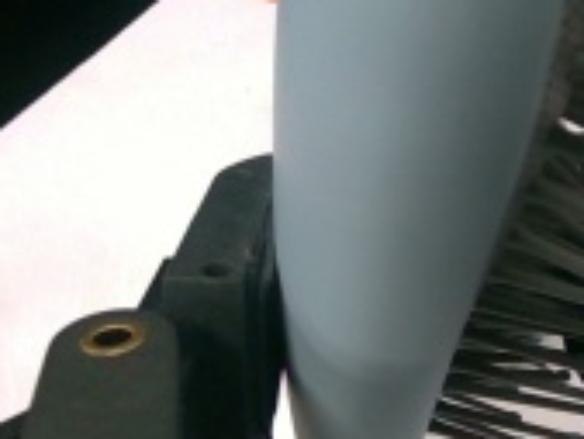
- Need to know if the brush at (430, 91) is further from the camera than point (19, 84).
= no
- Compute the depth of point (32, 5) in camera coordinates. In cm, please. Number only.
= 122.3
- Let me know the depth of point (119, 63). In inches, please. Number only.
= 22.7
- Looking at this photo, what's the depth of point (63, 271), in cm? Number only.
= 43.9
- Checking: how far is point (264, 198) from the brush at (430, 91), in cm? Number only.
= 4.2
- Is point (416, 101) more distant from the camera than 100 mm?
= no
